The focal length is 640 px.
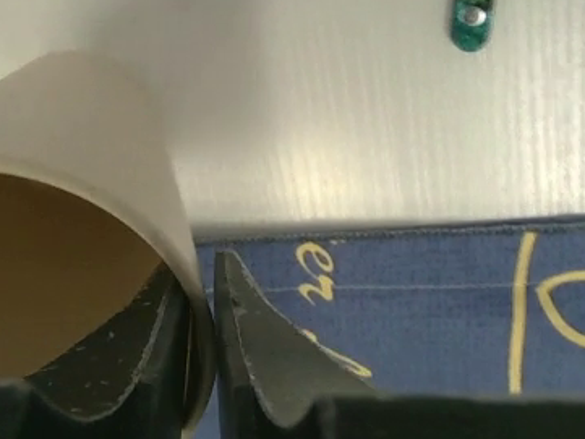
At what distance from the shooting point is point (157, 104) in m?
0.240

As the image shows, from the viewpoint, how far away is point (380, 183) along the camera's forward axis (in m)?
0.242

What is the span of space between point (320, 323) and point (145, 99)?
0.373 feet

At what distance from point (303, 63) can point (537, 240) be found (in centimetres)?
10.5

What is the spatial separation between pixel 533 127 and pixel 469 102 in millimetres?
23

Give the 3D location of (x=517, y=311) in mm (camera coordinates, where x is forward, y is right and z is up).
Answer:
(252, 83, -34)

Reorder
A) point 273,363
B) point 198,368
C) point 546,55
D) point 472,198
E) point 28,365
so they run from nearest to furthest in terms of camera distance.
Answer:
point 273,363
point 198,368
point 28,365
point 546,55
point 472,198

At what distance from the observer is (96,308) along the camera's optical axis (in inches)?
7.21

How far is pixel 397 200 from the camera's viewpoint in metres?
0.243

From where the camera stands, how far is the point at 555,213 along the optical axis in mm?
238

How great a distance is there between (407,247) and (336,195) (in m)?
0.033

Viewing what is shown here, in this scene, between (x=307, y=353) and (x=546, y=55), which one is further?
(x=546, y=55)

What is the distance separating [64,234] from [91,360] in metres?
0.129

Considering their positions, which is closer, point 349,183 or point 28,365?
point 28,365

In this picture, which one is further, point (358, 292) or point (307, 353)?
point (358, 292)

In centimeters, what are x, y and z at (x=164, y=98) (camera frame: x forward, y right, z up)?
(23.9, -4.9, 4.7)

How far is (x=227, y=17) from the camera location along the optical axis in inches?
8.84

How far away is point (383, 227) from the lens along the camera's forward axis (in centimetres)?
24.8

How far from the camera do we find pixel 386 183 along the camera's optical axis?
241mm

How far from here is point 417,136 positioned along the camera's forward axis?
9.20 inches

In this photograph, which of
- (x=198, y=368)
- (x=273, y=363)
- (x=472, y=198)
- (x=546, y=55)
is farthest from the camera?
(x=472, y=198)

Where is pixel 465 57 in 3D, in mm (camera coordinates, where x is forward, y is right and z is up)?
(221, 59, 56)

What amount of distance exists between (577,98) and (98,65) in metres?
0.167
